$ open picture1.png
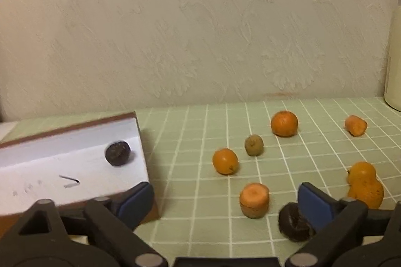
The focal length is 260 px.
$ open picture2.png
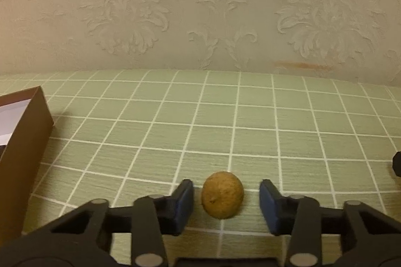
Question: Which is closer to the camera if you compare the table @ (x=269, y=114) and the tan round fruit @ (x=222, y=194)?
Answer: The tan round fruit.

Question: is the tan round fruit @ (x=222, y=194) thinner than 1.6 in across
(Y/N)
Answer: Y.

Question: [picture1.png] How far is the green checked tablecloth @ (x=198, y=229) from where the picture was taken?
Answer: 9.5 in.

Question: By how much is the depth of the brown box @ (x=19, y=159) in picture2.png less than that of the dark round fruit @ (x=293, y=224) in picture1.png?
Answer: 2.6 in.

